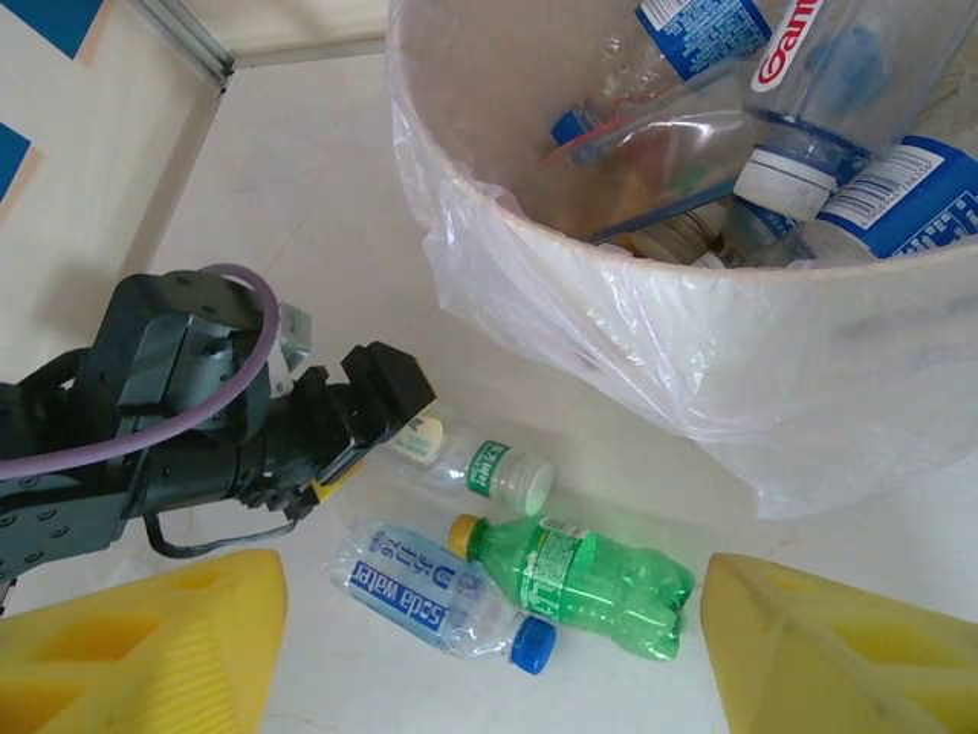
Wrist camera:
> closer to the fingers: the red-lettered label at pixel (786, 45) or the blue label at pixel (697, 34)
red-lettered label
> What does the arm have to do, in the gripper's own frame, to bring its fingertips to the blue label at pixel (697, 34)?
9.5cm to the right, 8.6cm up, 25.0cm forward.
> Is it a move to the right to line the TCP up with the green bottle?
Yes.
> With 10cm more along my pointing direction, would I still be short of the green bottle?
Yes.
